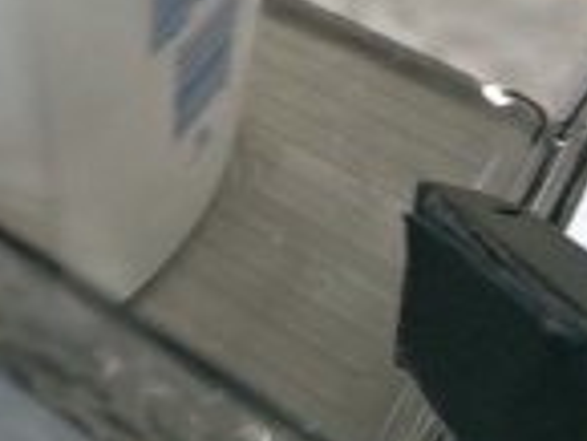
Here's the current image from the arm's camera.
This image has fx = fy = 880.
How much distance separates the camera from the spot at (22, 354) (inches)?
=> The depth is 7.0 inches.
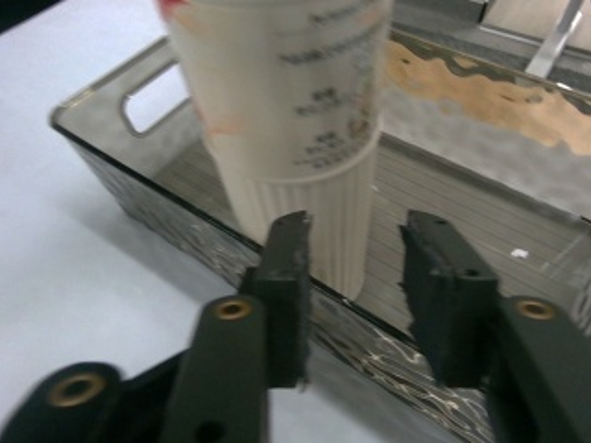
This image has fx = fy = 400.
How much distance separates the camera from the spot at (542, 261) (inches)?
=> The depth is 8.5 inches.
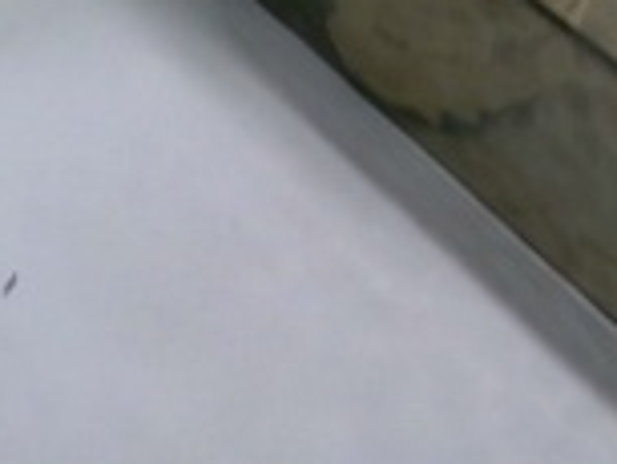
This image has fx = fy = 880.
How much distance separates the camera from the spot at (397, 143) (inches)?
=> The depth is 10.8 inches.
